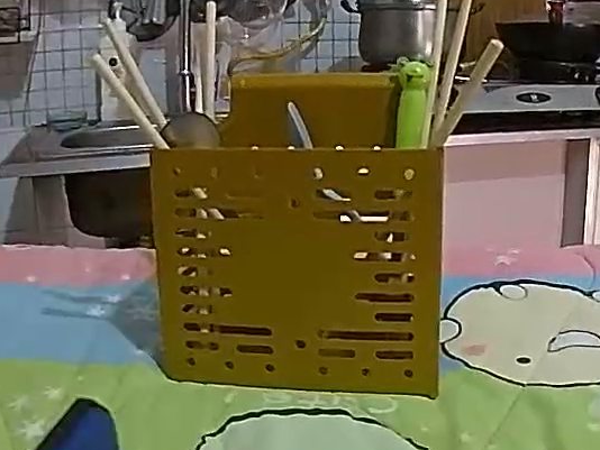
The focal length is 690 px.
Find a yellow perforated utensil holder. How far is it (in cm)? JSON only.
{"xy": [297, 263], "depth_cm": 34.7}
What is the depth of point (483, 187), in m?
1.458
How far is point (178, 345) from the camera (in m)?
0.360
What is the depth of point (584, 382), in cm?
34.5
